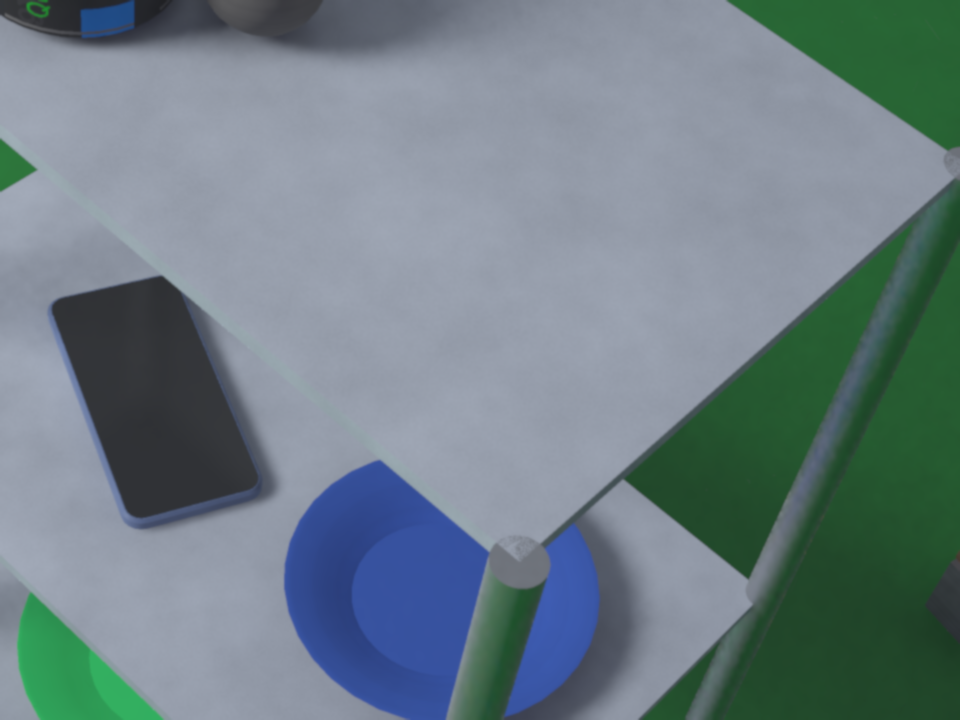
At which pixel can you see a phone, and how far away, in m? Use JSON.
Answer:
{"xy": [153, 402], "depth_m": 0.969}

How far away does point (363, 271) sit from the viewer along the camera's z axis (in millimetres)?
651

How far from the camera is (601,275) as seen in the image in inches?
26.18

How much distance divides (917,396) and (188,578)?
0.716 m

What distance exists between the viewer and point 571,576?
93.2 cm

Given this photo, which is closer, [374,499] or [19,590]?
[374,499]

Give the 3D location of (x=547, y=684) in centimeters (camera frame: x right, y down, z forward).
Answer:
(3.1, 14.8, 89.0)

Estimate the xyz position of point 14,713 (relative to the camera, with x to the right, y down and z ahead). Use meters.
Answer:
(-0.284, 0.215, 1.193)

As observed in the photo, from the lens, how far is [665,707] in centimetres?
126.6

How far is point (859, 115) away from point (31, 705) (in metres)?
0.694

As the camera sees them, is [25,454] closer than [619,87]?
No

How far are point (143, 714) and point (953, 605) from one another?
0.540m

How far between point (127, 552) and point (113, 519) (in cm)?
2.0

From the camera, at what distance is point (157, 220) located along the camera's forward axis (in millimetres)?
653

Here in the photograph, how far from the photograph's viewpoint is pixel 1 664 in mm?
1212

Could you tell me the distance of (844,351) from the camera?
1477 mm

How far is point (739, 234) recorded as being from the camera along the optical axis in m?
0.686

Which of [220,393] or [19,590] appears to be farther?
[19,590]
